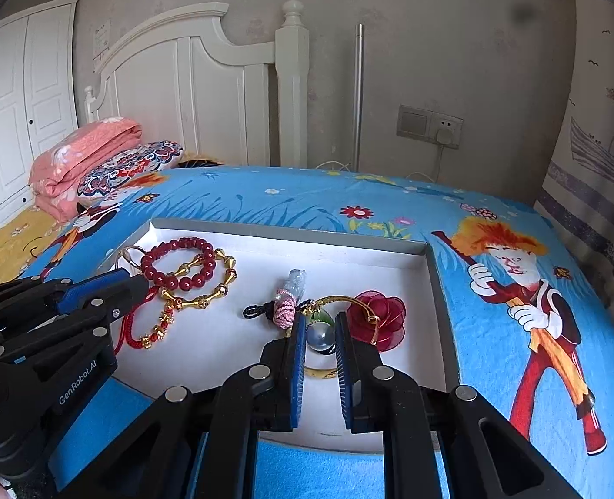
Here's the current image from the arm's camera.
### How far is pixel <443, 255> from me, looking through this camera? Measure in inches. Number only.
10.2

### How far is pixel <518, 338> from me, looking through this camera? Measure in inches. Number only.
6.5

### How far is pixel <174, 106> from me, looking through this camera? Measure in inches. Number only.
34.0

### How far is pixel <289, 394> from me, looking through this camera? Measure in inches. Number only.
2.7

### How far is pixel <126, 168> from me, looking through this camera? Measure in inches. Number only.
23.7

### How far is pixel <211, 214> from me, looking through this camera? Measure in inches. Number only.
13.2

